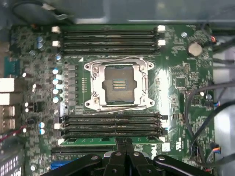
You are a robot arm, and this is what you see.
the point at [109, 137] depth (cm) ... 21.0
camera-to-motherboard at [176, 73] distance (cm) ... 21.8
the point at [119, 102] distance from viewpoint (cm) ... 21.3
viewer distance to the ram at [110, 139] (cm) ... 20.2
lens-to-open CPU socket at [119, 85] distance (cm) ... 21.3
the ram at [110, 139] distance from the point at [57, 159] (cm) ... 8.7
